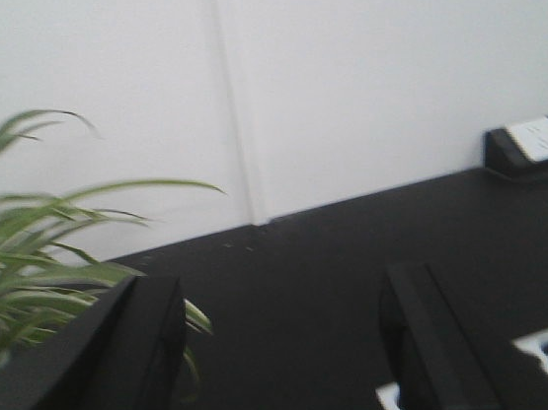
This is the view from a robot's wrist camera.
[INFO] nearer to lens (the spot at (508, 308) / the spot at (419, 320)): The spot at (419, 320)
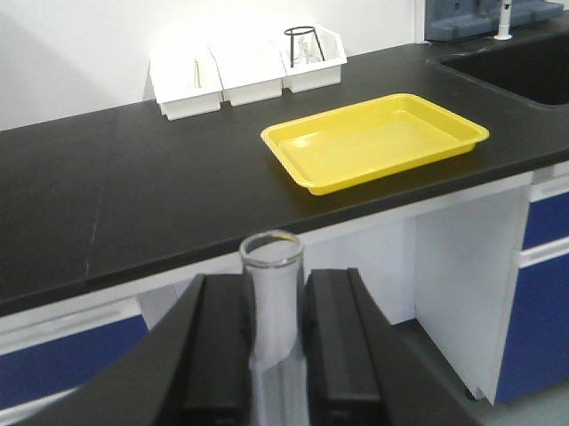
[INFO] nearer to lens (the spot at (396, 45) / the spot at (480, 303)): The spot at (480, 303)
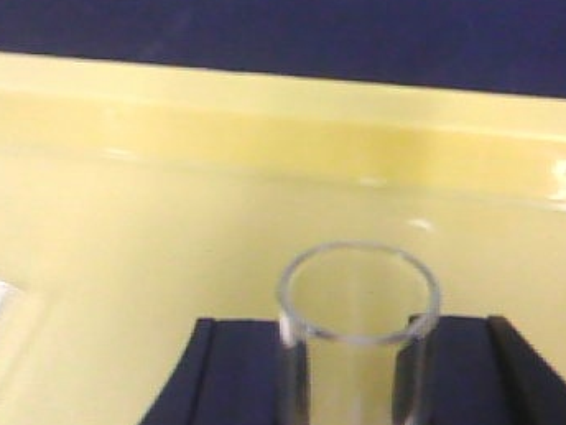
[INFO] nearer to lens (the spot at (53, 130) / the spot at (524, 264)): The spot at (524, 264)
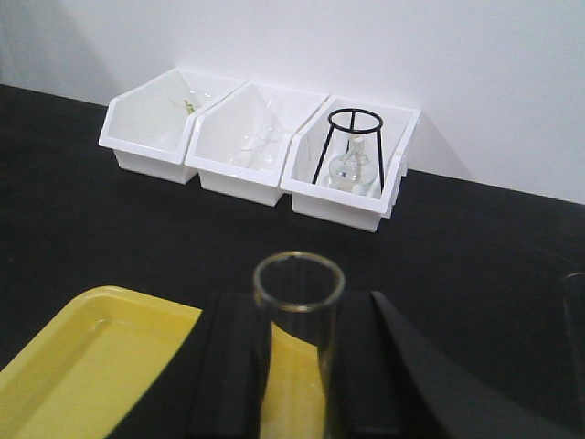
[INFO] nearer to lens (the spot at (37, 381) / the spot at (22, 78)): The spot at (37, 381)
